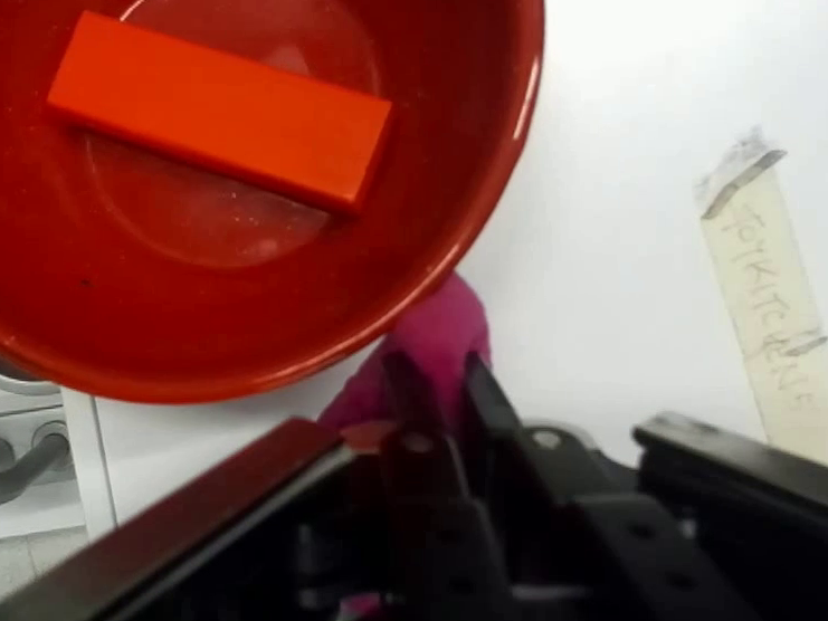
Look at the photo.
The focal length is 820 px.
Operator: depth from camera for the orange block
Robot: 22 cm
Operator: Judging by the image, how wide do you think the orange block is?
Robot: 3 cm
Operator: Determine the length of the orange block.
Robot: 9 cm
